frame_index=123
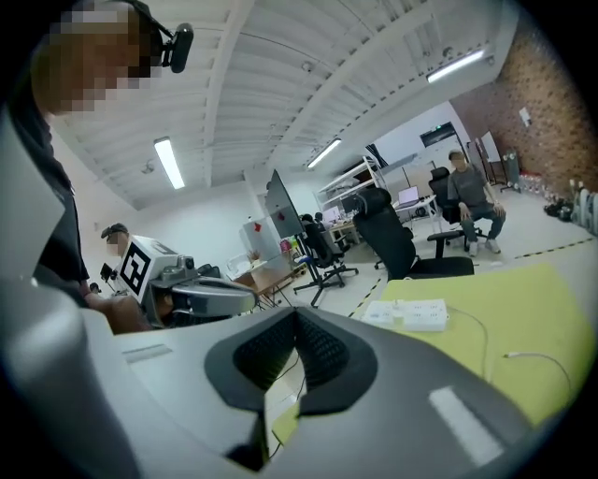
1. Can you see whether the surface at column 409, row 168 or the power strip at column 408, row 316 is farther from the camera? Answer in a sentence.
Comparing the power strip at column 408, row 316 and the surface at column 409, row 168, the more distant object is the surface at column 409, row 168.
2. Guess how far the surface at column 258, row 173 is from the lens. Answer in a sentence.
In camera coordinates, the surface at column 258, row 173 has a depth of 11.1 feet.
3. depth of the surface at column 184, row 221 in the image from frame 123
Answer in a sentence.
Relative to the camera, the surface at column 184, row 221 in the image from frame 123 sits at a depth of 8.0 feet.
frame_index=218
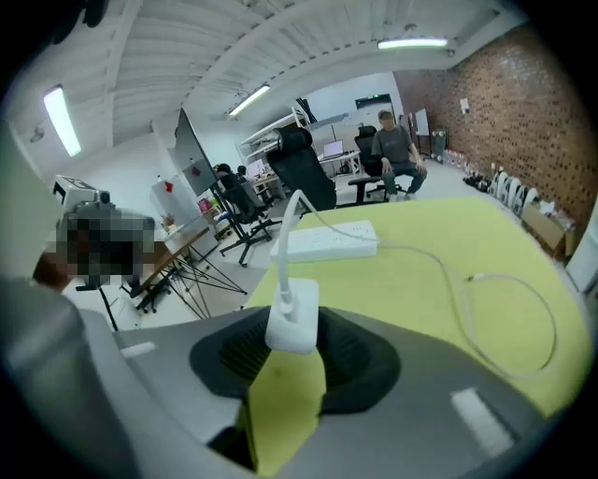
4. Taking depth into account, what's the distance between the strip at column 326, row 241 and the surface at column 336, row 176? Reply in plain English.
Straight-line distance, the strip at column 326, row 241 to the surface at column 336, row 176: 14.0 feet.
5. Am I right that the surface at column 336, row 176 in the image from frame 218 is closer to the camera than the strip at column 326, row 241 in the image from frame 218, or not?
No.
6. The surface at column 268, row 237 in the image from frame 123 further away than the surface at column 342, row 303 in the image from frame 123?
Yes.
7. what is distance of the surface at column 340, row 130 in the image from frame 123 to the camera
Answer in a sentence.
The surface at column 340, row 130 in the image from frame 123 appears at a camera distance of 9.7 feet.
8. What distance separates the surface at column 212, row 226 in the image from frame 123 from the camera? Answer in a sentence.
The depth of the surface at column 212, row 226 in the image from frame 123 is 9.0 feet.
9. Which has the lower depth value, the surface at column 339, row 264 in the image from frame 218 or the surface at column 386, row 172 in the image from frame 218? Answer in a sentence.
Of the surface at column 386, row 172 in the image from frame 218 and the surface at column 339, row 264 in the image from frame 218, the one nearer the lens is the surface at column 339, row 264 in the image from frame 218.
